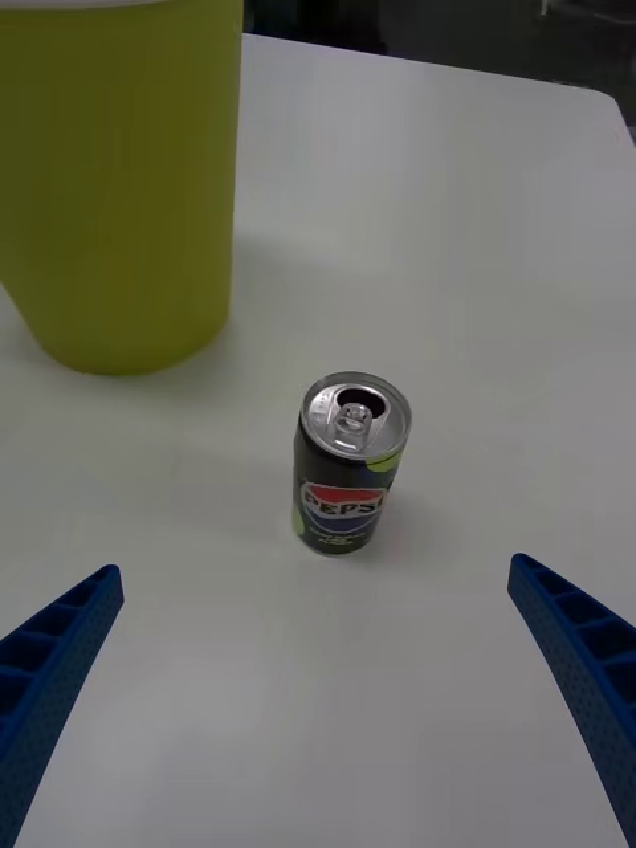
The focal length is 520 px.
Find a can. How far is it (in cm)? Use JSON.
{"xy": [350, 467], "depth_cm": 23.0}
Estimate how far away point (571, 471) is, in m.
0.351
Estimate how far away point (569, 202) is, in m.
0.576
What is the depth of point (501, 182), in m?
0.595
